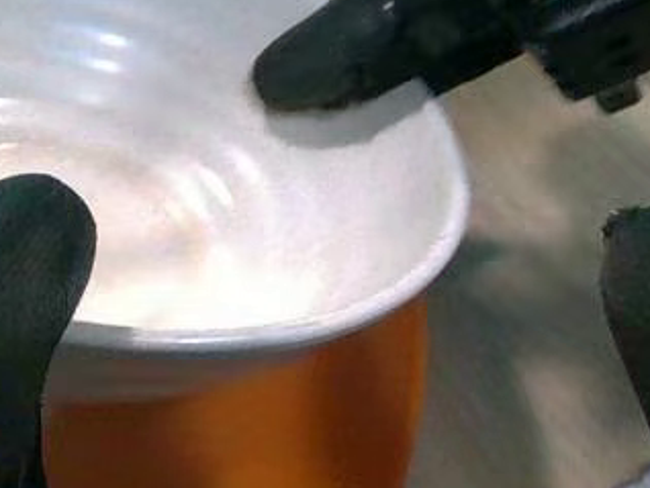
Tell me the distance from the camera to the surface at (195, 464). (Unit: m) Just the number.
Answer:
0.208
Tell me the distance from the camera to the surface at (56, 342). (Unit: m) Just the number.
Answer:
0.092
Tell me the distance from the camera to the surface at (554, 331). (Unit: m) Just the number.
Answer:
0.236
